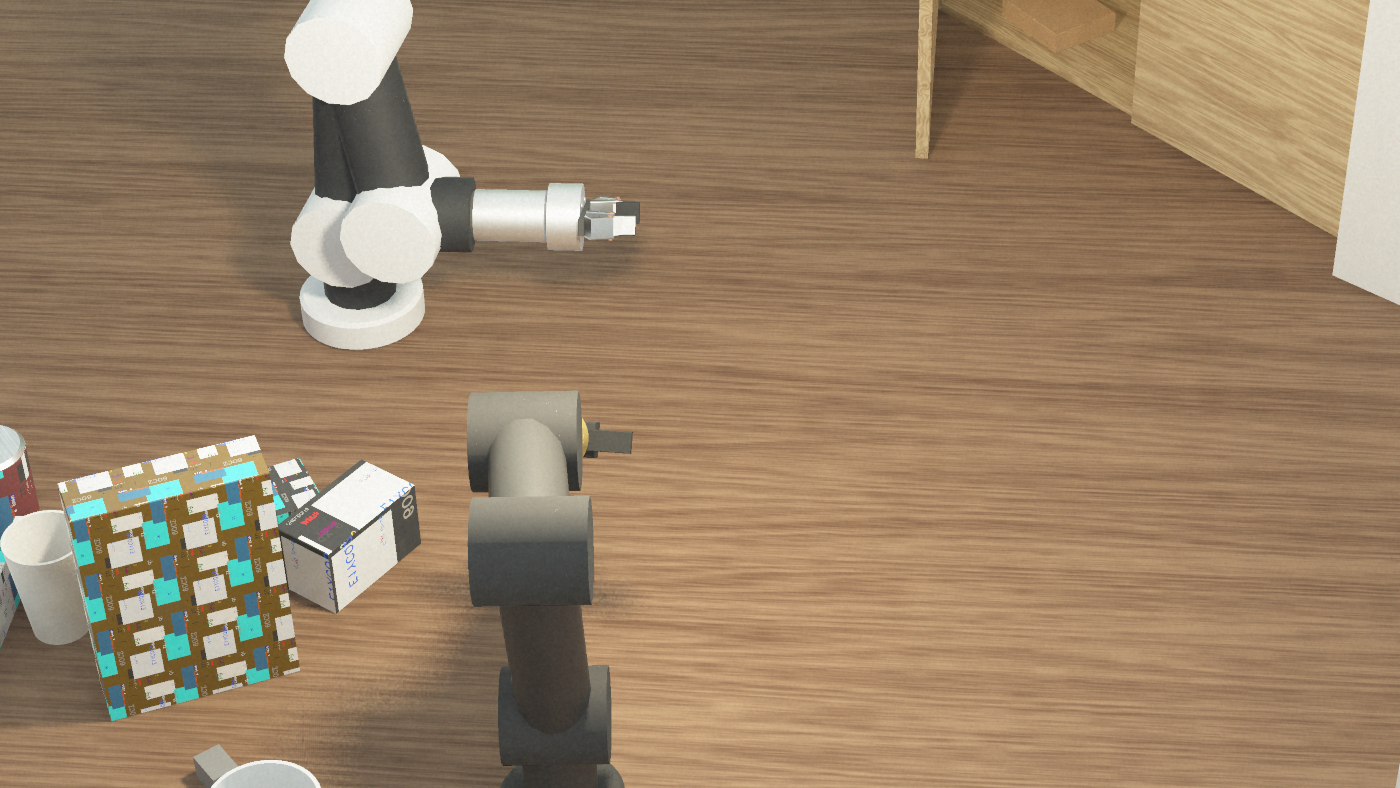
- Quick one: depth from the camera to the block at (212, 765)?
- About 2.4 m
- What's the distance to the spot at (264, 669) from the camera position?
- About 2.5 m
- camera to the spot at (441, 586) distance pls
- About 2.6 m
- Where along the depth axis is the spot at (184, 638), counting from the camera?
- About 2.5 m
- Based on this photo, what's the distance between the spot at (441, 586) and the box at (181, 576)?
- About 0.3 m
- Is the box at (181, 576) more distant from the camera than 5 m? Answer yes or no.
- No
